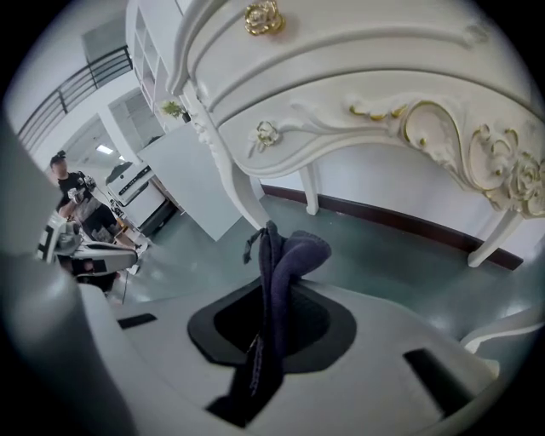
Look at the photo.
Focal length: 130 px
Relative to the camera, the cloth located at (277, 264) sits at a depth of 4 inches.
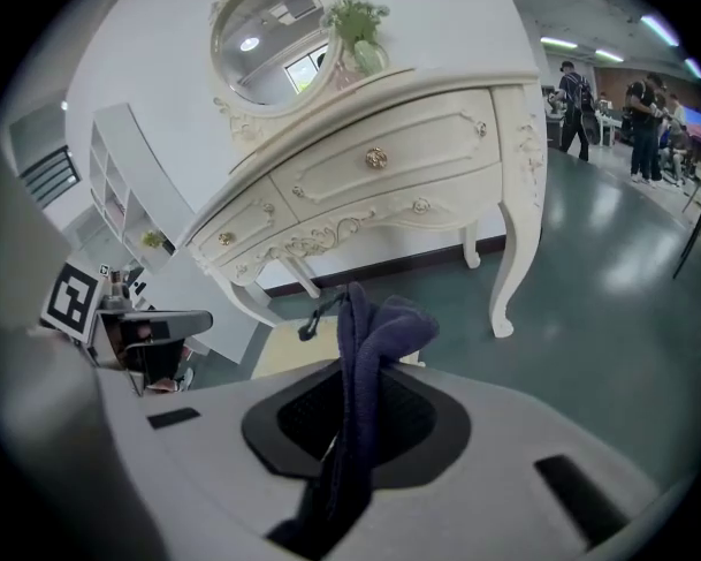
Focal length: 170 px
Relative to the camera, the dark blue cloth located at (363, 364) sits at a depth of 4 inches.
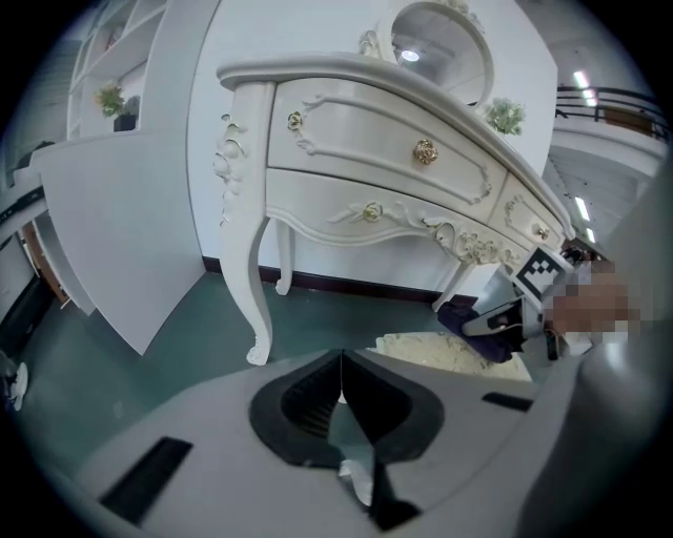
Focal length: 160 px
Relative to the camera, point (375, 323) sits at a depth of 31 inches.
